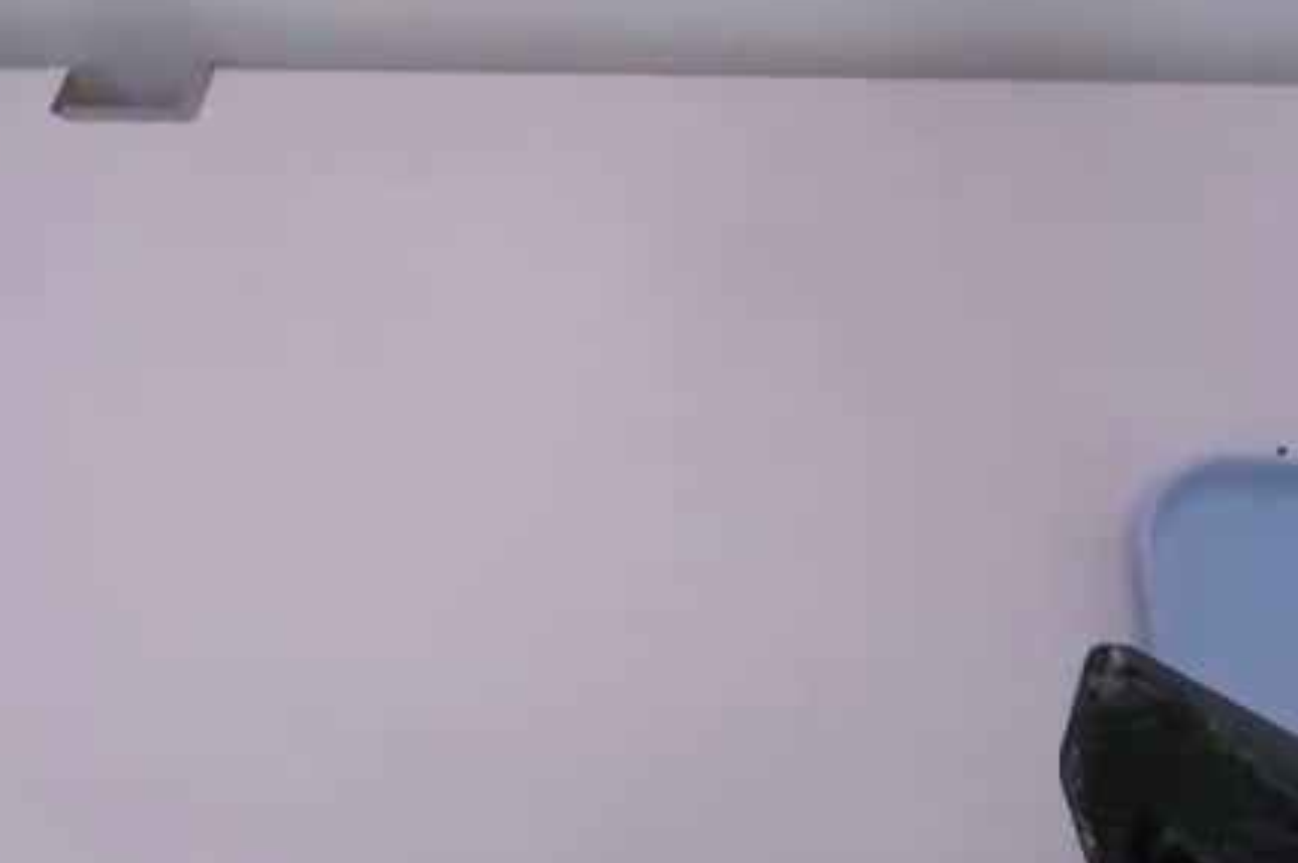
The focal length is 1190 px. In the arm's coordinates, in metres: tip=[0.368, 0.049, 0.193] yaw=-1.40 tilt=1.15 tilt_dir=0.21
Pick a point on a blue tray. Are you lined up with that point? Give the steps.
Blue tray: at (1296, 574)
Going straight down, the gripper lands: below the picture
Gap right in the picture ≈ 0.203 m
Gap up in the picture ≈ 0.110 m
Picture right, in the arm's axes = (cos(yaw), sin(yaw)) = (cos(-1.40), sin(-1.40)) = (0.170, -0.985)
Picture up, in the arm's axes = (-sin(yaw), cos(yaw)) = (0.985, 0.170)
Move = gap right * picture right + gap up * picture up = 0.203 * (0.170, -0.985) + 0.110 * (0.985, 0.170) = (0.143, -0.181) m
Target = tip + move = (0.368, 0.049) + (0.143, -0.181) = (0.511, -0.132) m
Distance to move = sqrt(0.143^2 + (-0.181)^2) = 0.231 m
Lined up (within 0.02 m)? 0.231 >= 0.02, so no
